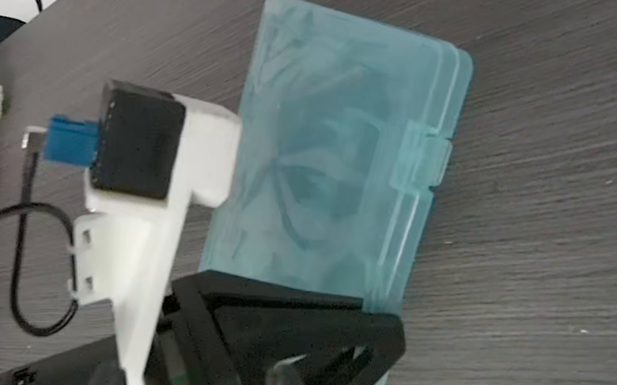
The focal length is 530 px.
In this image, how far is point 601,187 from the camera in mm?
271

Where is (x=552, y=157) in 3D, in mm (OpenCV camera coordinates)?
(114, -19, 284)

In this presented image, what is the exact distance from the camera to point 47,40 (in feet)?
2.053

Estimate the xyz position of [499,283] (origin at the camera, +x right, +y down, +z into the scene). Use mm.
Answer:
(89, 38, 293)

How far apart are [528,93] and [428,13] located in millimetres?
75

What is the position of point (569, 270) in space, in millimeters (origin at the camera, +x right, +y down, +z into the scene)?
(114, 29, 277)

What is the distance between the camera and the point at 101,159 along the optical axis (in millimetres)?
145

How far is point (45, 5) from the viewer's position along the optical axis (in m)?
0.679

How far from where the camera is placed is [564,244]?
27.8 centimetres

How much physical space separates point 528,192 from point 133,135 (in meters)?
0.211

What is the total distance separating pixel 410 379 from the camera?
0.315 m

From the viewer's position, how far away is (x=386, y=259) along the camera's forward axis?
22.7 cm

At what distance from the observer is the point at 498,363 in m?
0.291

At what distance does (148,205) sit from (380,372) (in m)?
0.113

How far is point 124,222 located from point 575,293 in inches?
8.19

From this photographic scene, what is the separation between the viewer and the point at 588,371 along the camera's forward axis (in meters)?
0.271

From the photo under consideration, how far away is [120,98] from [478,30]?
0.756ft
